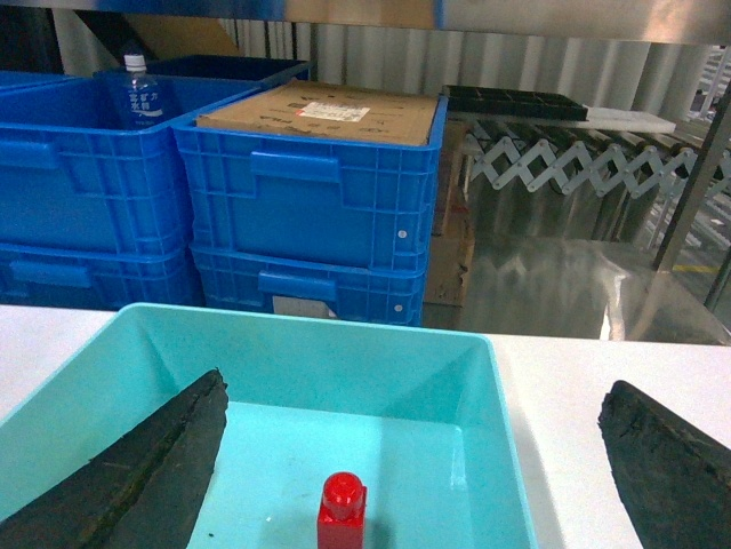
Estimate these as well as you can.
In order to be centred horizontally, the blue box at 480,379 would have to be shifted to the left.
In image terms, the vertical direction the red block at 340,512 must move to reach the blue box at 480,379 is up.
The red block at 340,512 is placed, relative to the blue box at 480,379, to the left in this shot.
